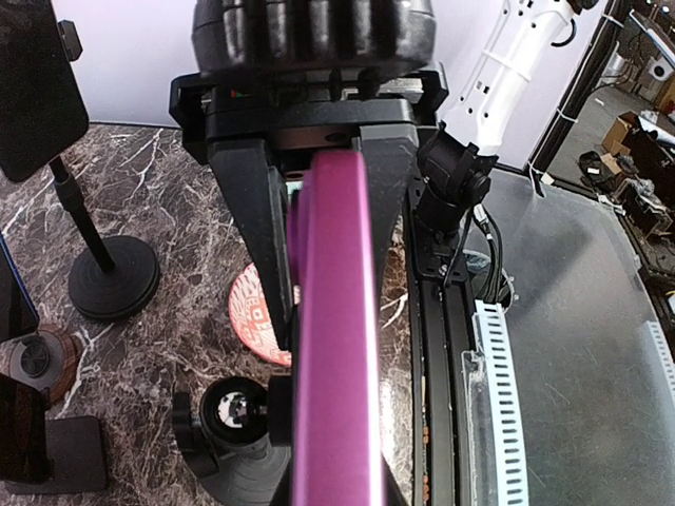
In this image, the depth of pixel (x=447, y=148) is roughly 14.9 inches.
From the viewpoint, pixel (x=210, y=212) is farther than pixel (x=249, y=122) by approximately 13.4 inches.
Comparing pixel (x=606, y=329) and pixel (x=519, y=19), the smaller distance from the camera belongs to pixel (x=519, y=19).
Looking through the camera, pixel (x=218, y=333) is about 13.6 inches away.
